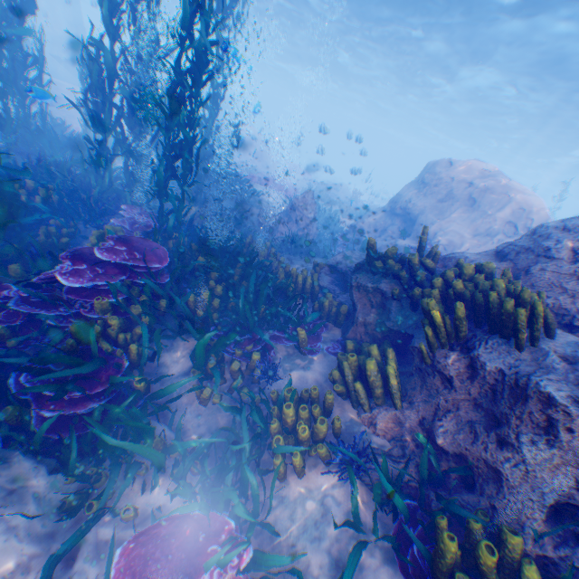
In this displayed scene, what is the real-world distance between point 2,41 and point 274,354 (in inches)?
427

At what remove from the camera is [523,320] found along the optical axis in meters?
3.17

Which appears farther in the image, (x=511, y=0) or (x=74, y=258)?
(x=511, y=0)

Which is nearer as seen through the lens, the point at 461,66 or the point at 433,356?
the point at 433,356

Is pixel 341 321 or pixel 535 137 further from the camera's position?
pixel 535 137

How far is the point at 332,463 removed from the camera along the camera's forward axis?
3627 millimetres

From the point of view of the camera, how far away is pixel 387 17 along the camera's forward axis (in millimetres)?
18938

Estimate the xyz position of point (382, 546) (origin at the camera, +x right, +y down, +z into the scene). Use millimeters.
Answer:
(955, 2652, 2982)

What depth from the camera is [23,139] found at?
390 inches

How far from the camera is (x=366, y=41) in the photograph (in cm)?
2345

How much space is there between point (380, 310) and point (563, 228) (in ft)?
10.1

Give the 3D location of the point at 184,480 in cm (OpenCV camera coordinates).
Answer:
(-112, 203, 308)

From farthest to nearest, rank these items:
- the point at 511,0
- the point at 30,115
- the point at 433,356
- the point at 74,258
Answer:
the point at 511,0 > the point at 30,115 > the point at 74,258 > the point at 433,356

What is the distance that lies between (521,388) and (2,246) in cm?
896

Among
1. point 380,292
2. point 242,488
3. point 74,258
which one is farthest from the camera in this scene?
point 380,292

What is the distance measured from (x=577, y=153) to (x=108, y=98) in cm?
4497

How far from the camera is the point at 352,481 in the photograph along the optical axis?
329 centimetres

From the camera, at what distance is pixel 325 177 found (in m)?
57.4

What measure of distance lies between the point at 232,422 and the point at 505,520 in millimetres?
3182

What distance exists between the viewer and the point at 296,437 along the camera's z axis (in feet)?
12.5

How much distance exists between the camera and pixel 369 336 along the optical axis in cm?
528

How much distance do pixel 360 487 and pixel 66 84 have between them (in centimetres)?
3136

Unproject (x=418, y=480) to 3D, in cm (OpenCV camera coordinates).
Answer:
(152, 226, 342)
